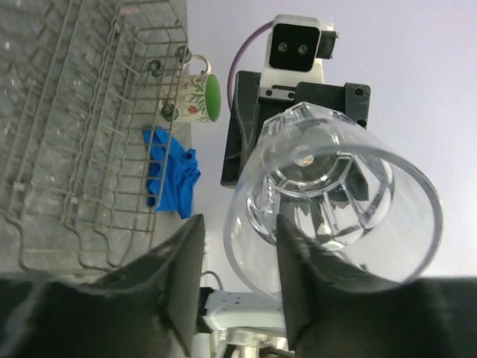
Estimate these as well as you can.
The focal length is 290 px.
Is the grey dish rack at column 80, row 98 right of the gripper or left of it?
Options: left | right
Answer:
left
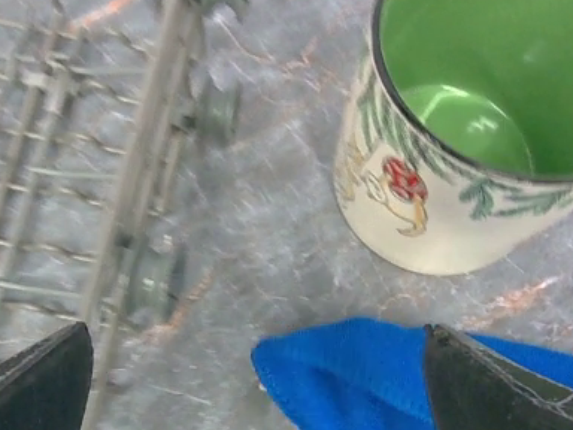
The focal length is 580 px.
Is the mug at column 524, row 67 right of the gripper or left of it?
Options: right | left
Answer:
right
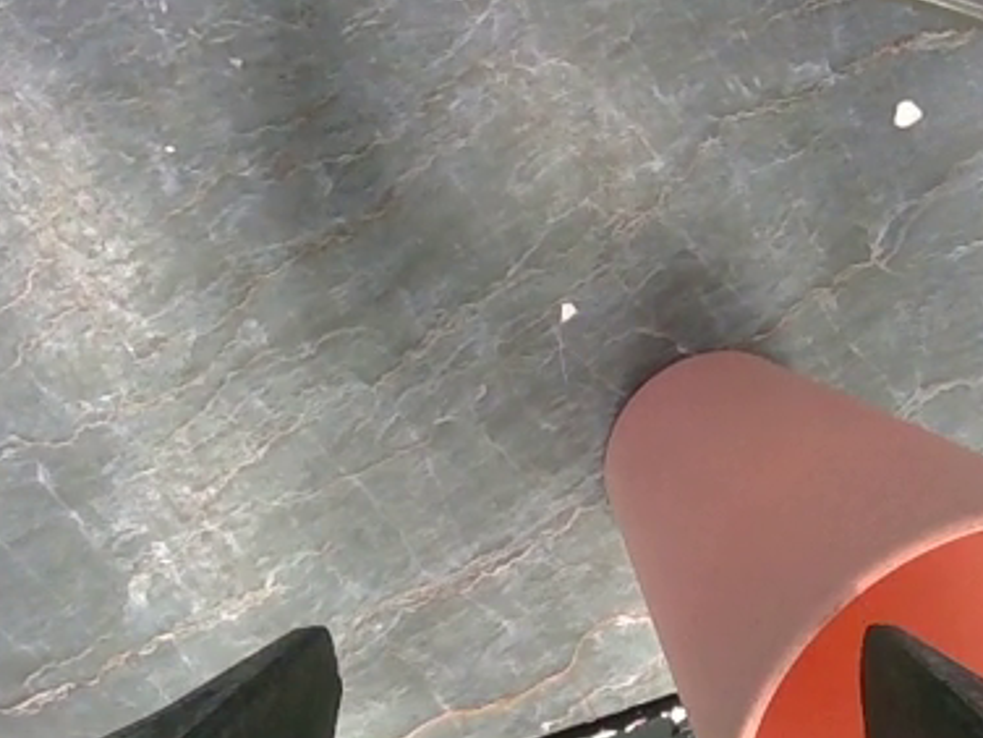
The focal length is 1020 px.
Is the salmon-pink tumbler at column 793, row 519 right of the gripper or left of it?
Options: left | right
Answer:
right
